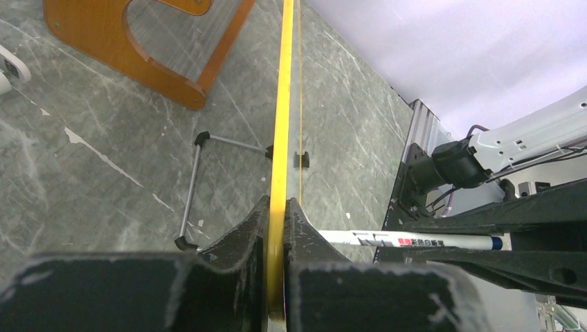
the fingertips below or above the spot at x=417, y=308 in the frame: above
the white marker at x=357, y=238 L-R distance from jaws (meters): 0.05 to the right
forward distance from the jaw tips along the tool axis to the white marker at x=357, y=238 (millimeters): 7
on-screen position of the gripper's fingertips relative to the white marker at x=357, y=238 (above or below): above
